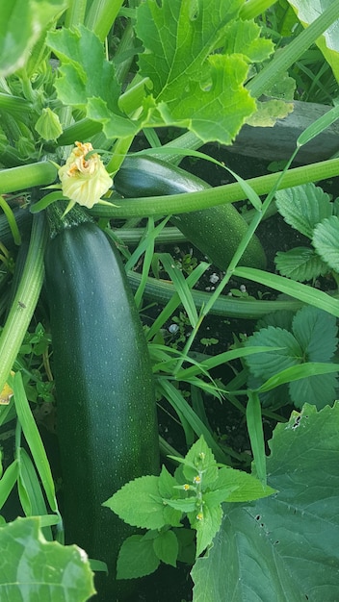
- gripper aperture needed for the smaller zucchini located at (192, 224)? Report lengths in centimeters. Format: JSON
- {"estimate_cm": 5.2}
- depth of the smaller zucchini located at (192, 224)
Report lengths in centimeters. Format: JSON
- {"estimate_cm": 92.6}
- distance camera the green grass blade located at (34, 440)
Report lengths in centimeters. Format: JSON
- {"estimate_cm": 80.8}
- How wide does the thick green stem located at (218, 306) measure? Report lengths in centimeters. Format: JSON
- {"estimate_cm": 2.0}
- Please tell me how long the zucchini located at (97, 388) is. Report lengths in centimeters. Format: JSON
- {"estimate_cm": 34.6}
